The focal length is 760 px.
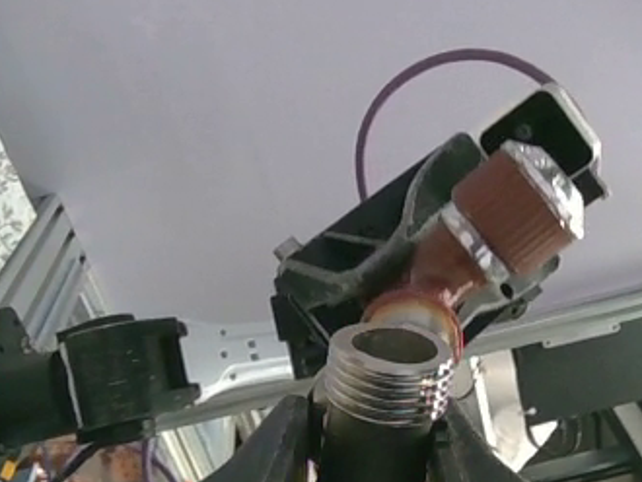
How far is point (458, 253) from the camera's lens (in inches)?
9.19

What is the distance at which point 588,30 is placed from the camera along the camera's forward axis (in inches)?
30.38

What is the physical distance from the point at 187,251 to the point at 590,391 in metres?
0.613

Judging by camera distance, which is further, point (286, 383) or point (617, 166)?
point (286, 383)

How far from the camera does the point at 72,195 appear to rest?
832mm

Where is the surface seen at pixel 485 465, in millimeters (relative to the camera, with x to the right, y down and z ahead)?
(22, 31, 99)

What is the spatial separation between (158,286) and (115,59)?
263 mm

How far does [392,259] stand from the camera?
0.237 metres

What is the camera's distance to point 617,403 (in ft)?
3.481

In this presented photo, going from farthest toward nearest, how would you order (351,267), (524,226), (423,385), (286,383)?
1. (286,383)
2. (351,267)
3. (524,226)
4. (423,385)

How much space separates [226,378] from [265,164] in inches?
12.77

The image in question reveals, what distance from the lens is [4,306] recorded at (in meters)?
0.647

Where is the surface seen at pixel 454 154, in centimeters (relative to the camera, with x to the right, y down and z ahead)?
(5.6, -3.6, 31.6)

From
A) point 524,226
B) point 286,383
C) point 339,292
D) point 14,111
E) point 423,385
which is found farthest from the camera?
point 286,383

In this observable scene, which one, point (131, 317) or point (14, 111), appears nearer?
point (131, 317)

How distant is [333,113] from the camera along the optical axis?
810 mm

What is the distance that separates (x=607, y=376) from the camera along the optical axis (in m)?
1.069

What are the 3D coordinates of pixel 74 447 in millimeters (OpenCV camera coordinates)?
(-223, 189, 690)

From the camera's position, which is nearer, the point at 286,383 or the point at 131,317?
the point at 131,317

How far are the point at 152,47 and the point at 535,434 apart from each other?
73.9cm

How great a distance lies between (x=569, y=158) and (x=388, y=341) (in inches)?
9.44

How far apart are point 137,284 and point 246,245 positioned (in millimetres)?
136

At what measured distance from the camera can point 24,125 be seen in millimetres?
790
